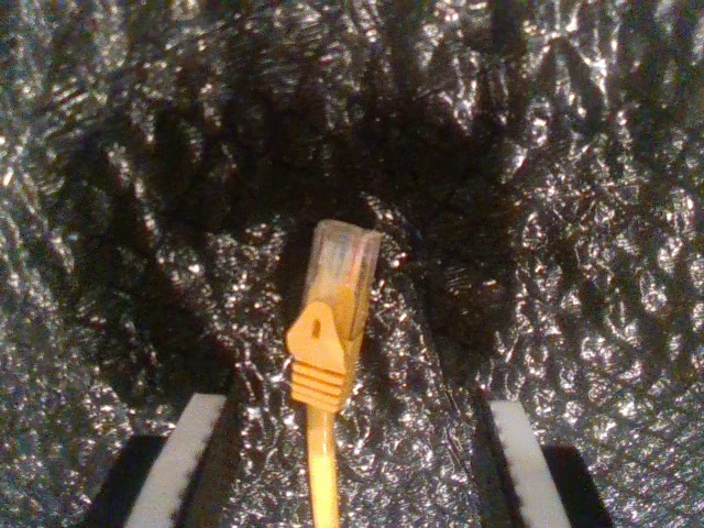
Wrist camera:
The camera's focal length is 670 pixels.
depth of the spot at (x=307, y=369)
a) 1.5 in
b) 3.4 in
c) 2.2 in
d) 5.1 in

d)

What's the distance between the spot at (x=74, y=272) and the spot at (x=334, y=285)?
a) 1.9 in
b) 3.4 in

a)

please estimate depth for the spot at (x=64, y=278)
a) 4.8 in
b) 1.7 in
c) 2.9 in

a)

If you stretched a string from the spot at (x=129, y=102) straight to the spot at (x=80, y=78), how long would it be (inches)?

0.3 in

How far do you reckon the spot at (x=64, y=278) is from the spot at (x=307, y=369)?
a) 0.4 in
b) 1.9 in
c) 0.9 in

b)

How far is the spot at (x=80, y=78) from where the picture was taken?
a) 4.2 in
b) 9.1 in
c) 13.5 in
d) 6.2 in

a)

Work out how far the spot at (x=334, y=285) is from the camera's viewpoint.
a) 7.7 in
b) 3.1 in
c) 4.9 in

c)

